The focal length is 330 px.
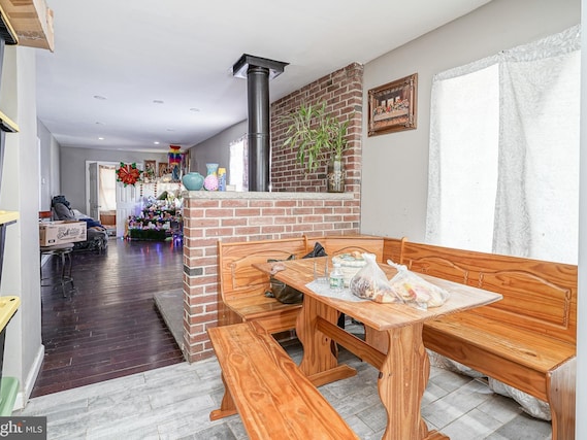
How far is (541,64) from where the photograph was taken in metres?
1.94

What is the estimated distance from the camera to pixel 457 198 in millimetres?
2478

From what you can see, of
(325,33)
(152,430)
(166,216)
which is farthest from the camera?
(166,216)

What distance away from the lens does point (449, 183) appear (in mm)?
2519

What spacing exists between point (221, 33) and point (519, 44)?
220cm

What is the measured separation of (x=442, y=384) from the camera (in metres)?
2.21

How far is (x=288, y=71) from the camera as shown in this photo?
3624 millimetres

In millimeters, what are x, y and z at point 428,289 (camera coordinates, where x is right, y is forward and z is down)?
(577, 1400, 295)

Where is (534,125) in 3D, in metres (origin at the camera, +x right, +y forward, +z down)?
(1.47, 1.98, -0.58)

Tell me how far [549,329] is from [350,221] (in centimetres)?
194

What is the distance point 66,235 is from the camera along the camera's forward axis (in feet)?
14.8

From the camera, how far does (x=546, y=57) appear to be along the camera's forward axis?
191 cm

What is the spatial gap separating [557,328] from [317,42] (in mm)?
2723

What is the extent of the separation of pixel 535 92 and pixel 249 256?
224cm

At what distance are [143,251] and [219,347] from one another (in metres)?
6.13

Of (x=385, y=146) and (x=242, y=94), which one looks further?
(x=242, y=94)

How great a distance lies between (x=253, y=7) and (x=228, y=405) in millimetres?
2606

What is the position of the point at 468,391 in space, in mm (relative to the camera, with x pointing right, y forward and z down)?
(1145, 2133, 1117)

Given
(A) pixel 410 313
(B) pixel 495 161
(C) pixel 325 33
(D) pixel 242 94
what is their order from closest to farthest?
1. (A) pixel 410 313
2. (B) pixel 495 161
3. (C) pixel 325 33
4. (D) pixel 242 94

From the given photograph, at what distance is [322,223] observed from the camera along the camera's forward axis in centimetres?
324

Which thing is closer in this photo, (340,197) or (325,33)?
(325,33)

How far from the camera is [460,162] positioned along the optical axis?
8.02ft

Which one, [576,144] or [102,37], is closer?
[576,144]
